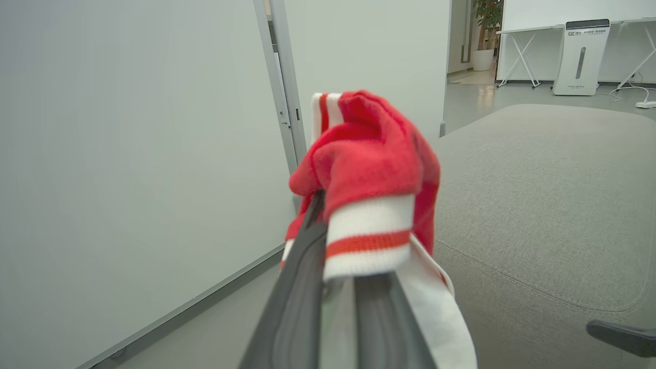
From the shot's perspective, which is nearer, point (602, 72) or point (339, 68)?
point (339, 68)

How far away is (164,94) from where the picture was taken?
21.45 inches

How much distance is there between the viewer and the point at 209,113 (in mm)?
615

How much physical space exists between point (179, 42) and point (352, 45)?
52.4 cm

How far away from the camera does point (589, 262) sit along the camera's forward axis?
1.096 feet

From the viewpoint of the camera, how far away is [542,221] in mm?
404

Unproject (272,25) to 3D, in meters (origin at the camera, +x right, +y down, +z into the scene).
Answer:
(-0.147, -0.422, 0.662)

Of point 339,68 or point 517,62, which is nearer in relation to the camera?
point 339,68

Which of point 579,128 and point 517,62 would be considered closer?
point 579,128

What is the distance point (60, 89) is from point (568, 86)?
4019 millimetres

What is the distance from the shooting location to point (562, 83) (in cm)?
273.1

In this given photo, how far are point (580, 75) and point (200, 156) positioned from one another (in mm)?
3797

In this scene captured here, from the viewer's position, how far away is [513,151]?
0.62m

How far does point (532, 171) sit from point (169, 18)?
2.705ft

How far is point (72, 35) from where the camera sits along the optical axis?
1.384ft

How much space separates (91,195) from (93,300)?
0.802 ft

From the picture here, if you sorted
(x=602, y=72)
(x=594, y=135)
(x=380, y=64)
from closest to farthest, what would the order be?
(x=594, y=135)
(x=380, y=64)
(x=602, y=72)

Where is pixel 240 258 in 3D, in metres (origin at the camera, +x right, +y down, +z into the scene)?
(-0.263, 0.223, 0.782)

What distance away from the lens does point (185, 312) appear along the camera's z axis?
0.76 m

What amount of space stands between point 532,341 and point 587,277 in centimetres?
11.3

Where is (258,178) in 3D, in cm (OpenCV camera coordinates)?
(-20.2, -1.9, 75.2)

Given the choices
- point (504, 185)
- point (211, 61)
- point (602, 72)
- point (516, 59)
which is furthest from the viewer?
point (516, 59)

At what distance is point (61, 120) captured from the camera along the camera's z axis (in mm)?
445
